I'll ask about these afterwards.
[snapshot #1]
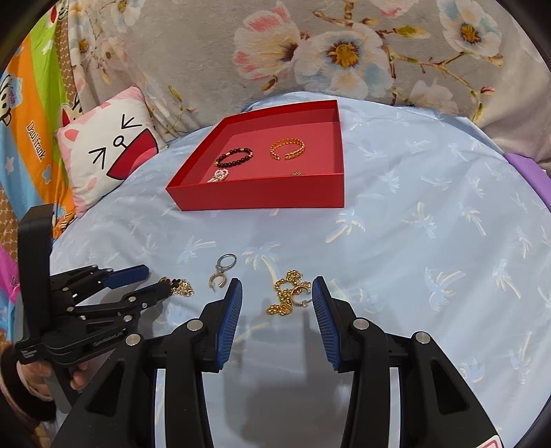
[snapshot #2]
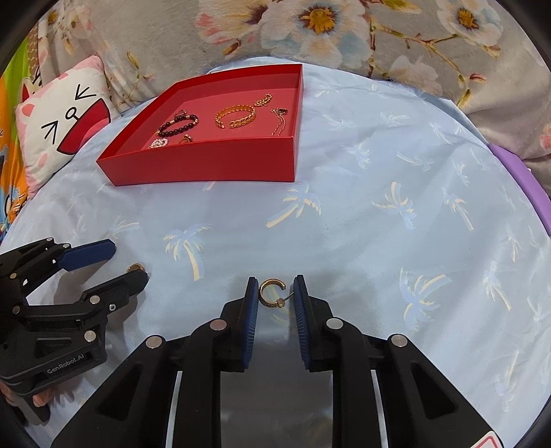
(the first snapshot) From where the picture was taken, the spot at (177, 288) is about 20 cm away.
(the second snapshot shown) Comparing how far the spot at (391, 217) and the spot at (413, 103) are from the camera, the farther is the spot at (413, 103).
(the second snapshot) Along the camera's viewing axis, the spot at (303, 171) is 20 cm out.
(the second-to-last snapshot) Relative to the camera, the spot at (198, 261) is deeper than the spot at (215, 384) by 10 cm.
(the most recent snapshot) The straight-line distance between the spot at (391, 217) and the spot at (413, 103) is 26 cm.
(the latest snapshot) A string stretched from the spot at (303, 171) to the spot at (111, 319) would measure 21 cm.
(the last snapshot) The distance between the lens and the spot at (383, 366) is 6 cm.
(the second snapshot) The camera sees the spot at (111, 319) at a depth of 11 cm.
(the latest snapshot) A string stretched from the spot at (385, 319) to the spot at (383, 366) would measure 5 cm.
